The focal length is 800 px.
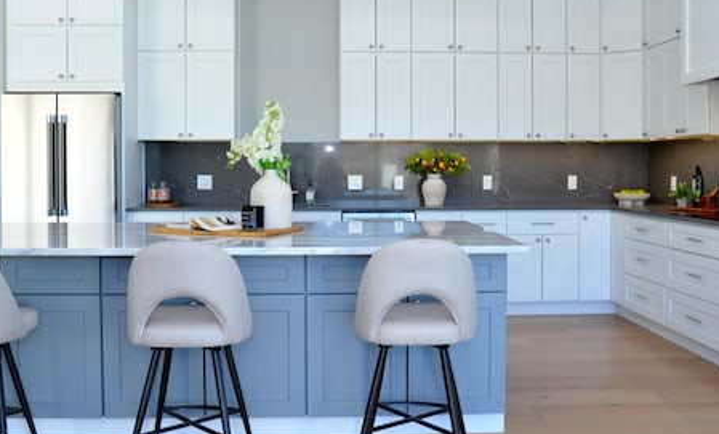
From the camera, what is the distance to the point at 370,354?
341cm

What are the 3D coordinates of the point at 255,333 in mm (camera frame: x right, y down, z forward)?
(-435, 488, 3376)

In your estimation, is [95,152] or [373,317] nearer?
[373,317]

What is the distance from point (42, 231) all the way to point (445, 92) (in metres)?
3.34

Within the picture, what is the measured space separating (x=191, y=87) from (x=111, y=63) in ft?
1.93

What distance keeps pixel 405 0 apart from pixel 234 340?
380cm

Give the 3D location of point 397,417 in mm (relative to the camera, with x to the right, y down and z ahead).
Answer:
(164, 852, 3441)

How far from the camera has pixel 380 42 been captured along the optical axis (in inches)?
236

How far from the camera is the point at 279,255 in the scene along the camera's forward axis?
3.31 metres

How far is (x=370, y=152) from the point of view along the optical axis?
6470 mm

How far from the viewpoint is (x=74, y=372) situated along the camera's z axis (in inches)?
134

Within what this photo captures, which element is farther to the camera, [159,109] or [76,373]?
[159,109]

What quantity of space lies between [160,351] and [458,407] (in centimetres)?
117

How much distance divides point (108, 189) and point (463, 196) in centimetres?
276

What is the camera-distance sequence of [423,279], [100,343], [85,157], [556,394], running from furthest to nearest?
[85,157] → [556,394] → [100,343] → [423,279]

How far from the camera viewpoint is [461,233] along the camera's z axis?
11.8 ft

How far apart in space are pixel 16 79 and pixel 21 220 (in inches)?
39.3

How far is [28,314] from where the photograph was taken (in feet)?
10.3

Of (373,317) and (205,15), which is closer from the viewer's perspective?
(373,317)

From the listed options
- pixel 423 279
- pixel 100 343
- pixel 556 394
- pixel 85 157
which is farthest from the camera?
pixel 85 157

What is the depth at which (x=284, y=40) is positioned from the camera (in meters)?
6.38

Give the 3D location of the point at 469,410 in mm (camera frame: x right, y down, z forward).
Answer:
(471, 824, 3435)

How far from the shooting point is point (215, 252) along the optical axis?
2812mm
